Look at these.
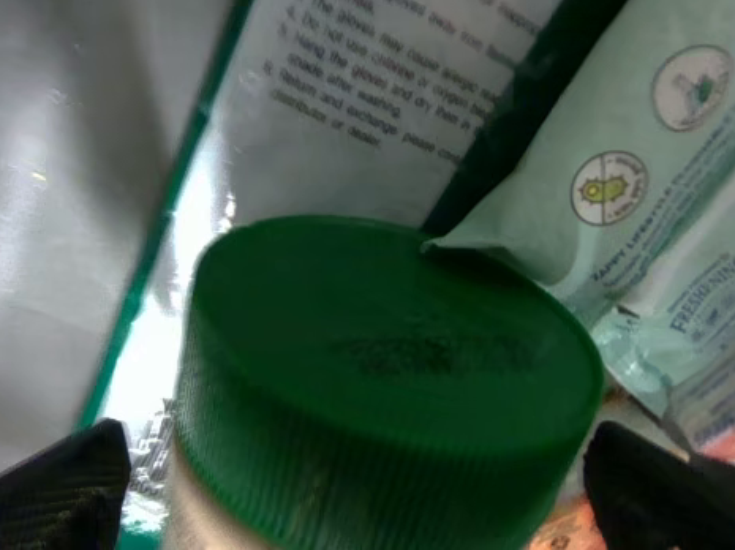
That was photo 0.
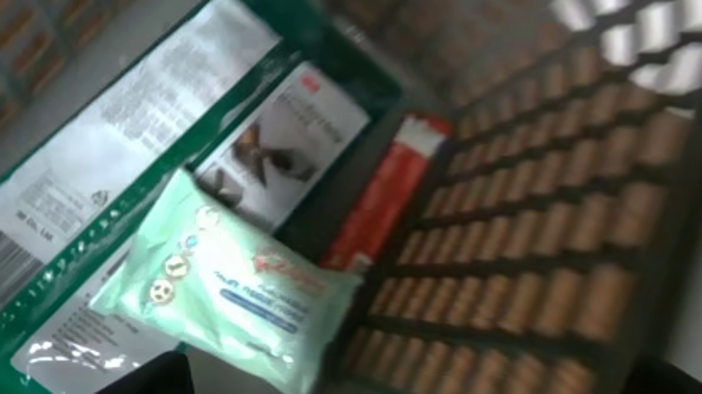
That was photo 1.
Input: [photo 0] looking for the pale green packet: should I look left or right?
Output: right
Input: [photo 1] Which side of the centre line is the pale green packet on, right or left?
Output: left
